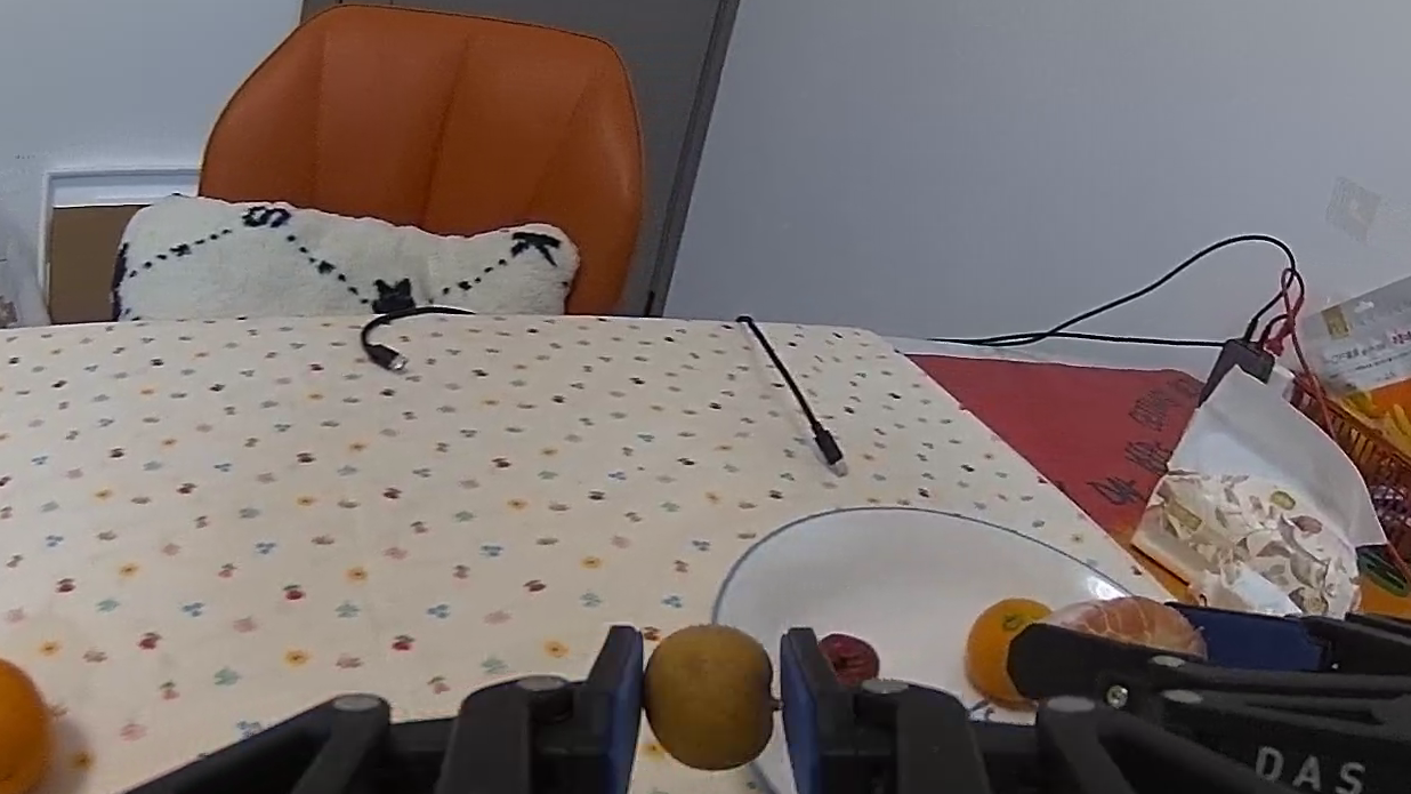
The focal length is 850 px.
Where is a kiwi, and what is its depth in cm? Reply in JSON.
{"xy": [710, 694], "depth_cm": 13.1}
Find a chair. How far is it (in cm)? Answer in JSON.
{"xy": [429, 139], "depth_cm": 84.2}
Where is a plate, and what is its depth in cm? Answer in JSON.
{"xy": [908, 563], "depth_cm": 33.6}
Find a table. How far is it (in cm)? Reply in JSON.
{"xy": [268, 483], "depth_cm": 31.8}
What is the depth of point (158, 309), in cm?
66.2
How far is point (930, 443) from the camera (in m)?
0.504
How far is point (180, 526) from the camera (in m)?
0.280
